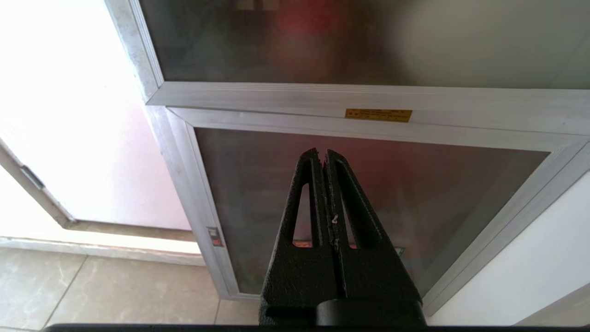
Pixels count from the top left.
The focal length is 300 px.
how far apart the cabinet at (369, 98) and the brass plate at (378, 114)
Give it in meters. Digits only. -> 0.028
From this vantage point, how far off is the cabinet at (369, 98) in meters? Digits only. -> 0.394
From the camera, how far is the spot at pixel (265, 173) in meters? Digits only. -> 0.525
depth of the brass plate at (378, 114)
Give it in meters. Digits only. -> 0.409
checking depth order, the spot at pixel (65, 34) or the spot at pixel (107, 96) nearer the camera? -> spot at pixel (65, 34)
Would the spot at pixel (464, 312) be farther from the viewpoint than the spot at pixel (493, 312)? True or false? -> True
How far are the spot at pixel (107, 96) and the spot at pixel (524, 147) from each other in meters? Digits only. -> 0.827
